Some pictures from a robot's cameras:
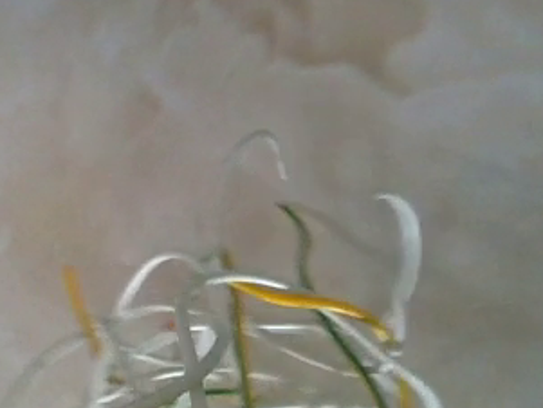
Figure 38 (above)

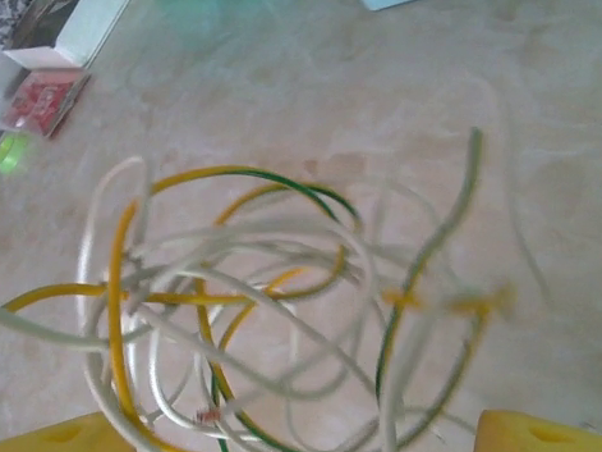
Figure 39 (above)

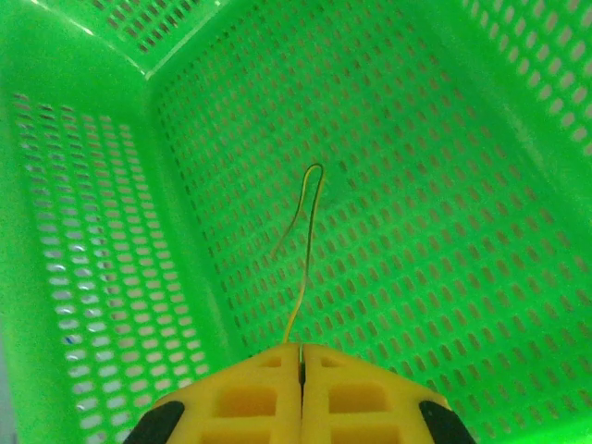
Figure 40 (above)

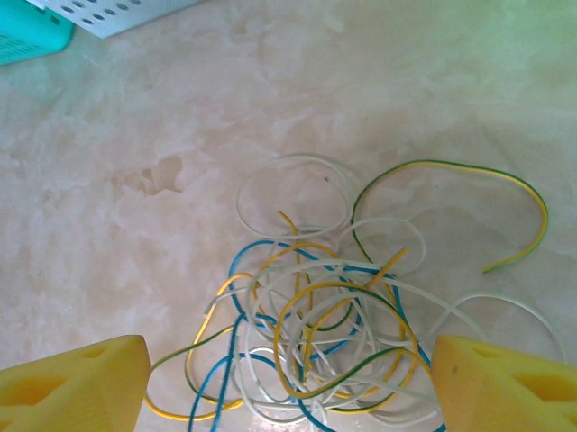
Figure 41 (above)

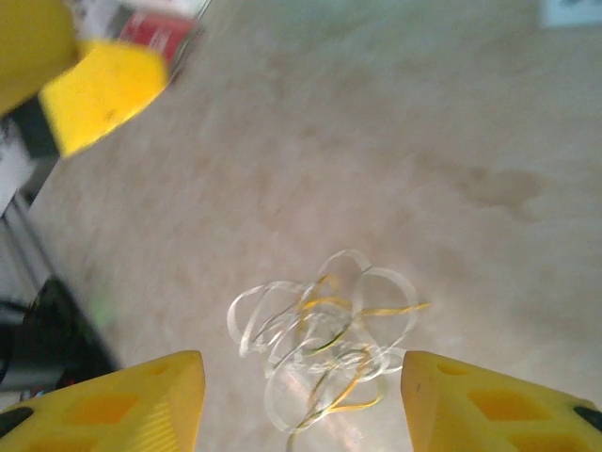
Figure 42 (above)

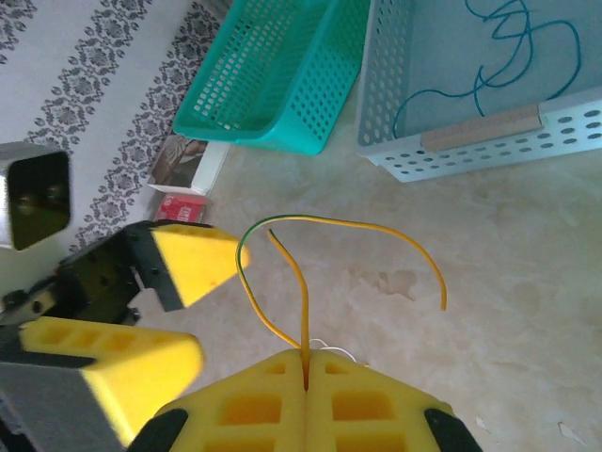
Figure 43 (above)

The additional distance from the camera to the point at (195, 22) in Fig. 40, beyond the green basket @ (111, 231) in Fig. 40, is 0.032 m.
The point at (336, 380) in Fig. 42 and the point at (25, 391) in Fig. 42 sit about 0.287 m from each other.
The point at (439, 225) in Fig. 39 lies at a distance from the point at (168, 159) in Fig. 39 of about 0.213 m.
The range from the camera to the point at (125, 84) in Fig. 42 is 0.167 m.
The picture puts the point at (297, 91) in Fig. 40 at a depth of 0.214 m.
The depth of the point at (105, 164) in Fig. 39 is 0.407 m.
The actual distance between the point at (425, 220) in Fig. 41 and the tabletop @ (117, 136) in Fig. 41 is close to 0.238 m.
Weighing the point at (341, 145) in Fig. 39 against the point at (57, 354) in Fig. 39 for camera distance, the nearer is the point at (341, 145) in Fig. 39.
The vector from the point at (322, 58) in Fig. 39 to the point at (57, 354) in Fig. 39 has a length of 0.255 m.
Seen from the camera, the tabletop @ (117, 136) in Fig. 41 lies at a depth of 0.276 m.
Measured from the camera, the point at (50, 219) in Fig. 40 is 0.183 m away.
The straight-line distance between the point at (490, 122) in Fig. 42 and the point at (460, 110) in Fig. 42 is 0.021 m.
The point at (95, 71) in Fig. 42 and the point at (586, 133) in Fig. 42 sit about 0.250 m from each other.
